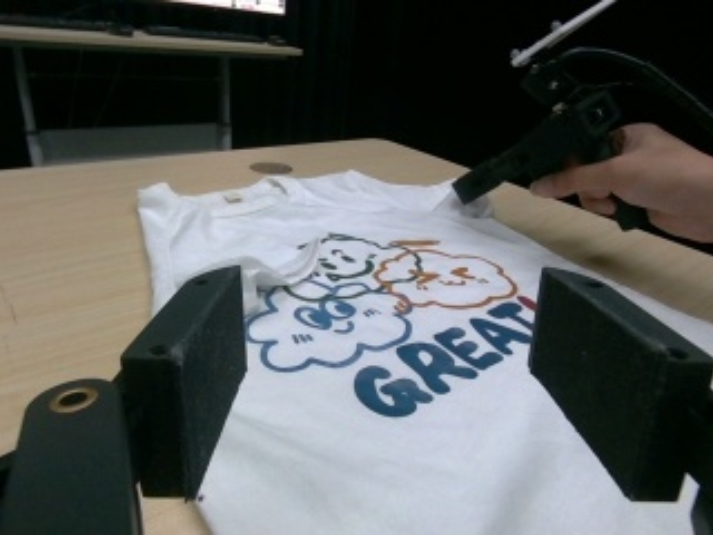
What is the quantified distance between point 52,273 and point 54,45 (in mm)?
1401

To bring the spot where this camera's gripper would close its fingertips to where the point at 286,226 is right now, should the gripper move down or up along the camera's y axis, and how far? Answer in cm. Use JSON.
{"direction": "up", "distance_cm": 4.2}

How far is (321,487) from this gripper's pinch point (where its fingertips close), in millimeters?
109

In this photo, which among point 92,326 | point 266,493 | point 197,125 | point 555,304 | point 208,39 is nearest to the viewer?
point 555,304

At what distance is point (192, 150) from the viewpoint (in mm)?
2105

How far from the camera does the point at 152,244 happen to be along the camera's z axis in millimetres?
341

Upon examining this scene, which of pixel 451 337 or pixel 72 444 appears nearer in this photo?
pixel 72 444

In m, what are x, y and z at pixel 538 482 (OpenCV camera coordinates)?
(0.075, 0.089, 0.201)

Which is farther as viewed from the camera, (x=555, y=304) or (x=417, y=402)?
(x=417, y=402)

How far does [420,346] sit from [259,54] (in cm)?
172.9

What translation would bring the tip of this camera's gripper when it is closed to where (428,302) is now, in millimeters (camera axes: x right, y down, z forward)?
(40, 15, 208)

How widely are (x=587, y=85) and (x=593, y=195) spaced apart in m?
0.083

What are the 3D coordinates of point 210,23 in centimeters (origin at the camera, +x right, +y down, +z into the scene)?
(-59.5, -99.3, 194.8)

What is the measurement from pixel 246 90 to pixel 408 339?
2187 mm

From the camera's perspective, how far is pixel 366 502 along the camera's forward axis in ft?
0.602

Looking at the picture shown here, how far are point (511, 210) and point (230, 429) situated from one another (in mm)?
400

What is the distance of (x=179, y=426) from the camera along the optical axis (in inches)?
2.74

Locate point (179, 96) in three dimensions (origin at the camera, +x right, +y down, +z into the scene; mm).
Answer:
(-777, -747, 2100)

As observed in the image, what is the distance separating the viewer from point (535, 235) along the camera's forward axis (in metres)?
0.460

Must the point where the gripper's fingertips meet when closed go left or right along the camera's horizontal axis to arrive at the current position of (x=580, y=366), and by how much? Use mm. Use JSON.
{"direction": "right", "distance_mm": 33}

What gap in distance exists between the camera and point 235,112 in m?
2.231

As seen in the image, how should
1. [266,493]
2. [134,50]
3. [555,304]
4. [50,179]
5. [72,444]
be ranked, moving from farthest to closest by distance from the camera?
[134,50] → [50,179] → [266,493] → [555,304] → [72,444]

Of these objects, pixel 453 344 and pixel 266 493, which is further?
pixel 453 344

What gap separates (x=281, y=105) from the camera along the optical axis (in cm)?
230.5

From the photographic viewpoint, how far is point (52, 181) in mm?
446

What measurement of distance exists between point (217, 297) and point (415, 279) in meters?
0.271

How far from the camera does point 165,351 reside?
0.226 feet
